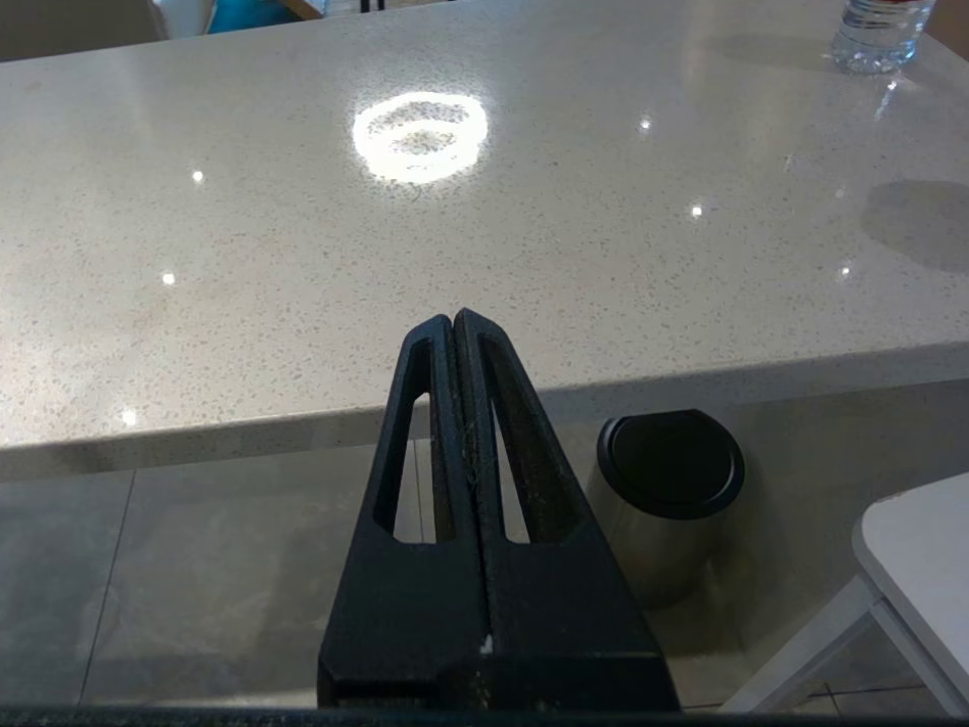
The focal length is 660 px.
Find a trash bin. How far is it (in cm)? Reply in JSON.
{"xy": [668, 452], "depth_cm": 95.7}
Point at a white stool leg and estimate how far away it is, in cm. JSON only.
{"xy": [841, 618], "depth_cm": 47.8}
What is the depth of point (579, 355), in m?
0.407
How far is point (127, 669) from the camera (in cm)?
112.0
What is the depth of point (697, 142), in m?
0.543
